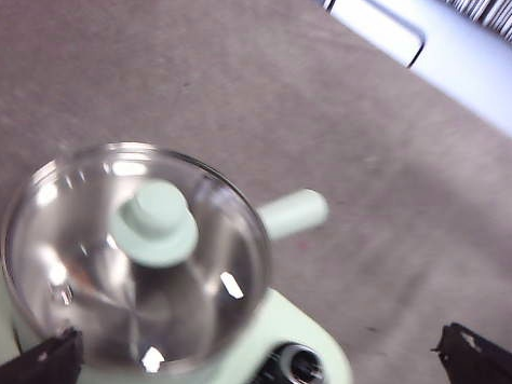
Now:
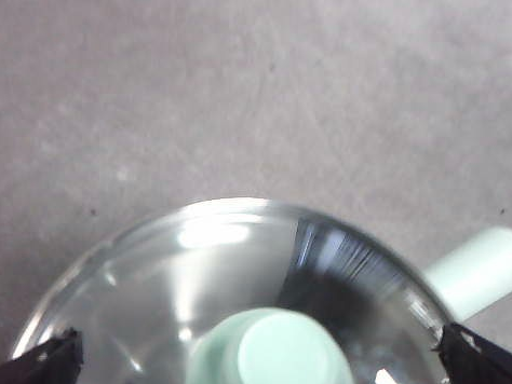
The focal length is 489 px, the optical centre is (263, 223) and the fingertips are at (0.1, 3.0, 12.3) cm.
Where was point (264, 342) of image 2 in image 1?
[151, 192]
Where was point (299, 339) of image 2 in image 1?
[169, 192]
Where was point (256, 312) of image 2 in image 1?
[149, 184]
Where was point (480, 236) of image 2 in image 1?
[296, 194]
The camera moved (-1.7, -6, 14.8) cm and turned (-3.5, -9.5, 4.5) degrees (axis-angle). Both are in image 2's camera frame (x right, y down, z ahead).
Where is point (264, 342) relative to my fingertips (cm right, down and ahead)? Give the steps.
Same point in image 1: (151, 192)
Lens distortion: small
Corrected for the turn = (151, 192) rotated by (3.5, 9.5, -4.5) degrees = (230, 169)
Shift in y = 169 - 342 = -173 px
Pixels from centre = 169 - 223 = -54 px
Depth = (focal length * move down - pixels from centre * move ahead) / shift = (489 * (-6) - (-54) * 14.8) / (-173) = (-2934 - (-799.2)) / (-173) = -2134.8 / (-173) = 12.3 cm
Right of the camera = (x - centre x) * depth / focal length = (264 - 263) * 12.3 / 489 = 0.0 cm
Down from the camera = (y - centre y) * depth / focal length = (342 - 223) * 12.3 / 489 = 3.0 cm
Offset = (right, down, depth) - fingertips = (0.0, 3.0, 12.3) - (0.1, 3.0, 12.3) = (-0.1, 0.0, 0.0) cm
Would the fingertips close on that exact spot? yes
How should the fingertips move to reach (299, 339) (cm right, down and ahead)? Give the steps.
Same point in image 1: (169, 192)
Lens distortion: small
Corrected for the turn = (169, 192) rotated by (3.5, 9.5, -4.5) degrees = (248, 167)
Shift in y = 167 - 339 = -172 px
Pixels from centre = 167 - 223 = -56 px
Depth = (focal length * move down - pixels from centre * move ahead) / shift = (489 * (-6) - (-56) * 14.8) / (-172) = (-2934 - (-828.8)) / (-172) = -2105.2 / (-172) = 12.2 cm
Right of the camera = (x - centre x) * depth / focal length = (299 - 263) * 12.2 / 489 = 0.9 cm
Down from the camera = (y - centre y) * depth / focal length = (339 - 223) * 12.2 / 489 = 2.9 cm
Offset = (right, down, depth) - fingertips = (0.9, 2.9, 12.2) - (0.1, 3.0, 12.3) = (0.8, -0.1, -0.1) cm
Would the fingertips close on that exact spot? yes
